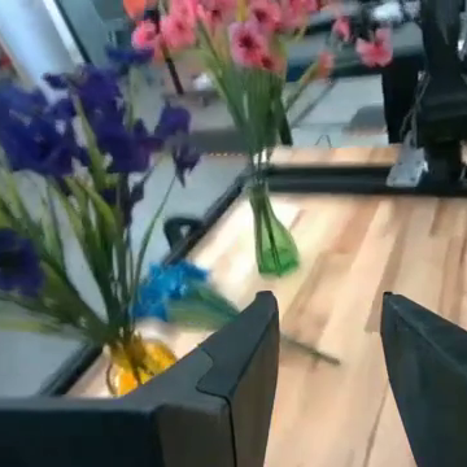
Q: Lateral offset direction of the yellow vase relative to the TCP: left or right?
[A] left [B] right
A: A
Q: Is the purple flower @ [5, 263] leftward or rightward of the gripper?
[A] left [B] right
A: A
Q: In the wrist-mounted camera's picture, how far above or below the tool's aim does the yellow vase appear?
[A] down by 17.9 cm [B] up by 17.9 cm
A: A
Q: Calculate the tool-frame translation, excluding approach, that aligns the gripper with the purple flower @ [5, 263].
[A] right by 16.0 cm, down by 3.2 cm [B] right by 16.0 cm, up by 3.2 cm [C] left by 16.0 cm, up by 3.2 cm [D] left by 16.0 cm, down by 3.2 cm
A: D
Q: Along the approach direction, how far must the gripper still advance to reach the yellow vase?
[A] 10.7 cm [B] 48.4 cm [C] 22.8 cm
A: C
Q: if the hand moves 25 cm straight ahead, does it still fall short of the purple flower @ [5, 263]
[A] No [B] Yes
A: A
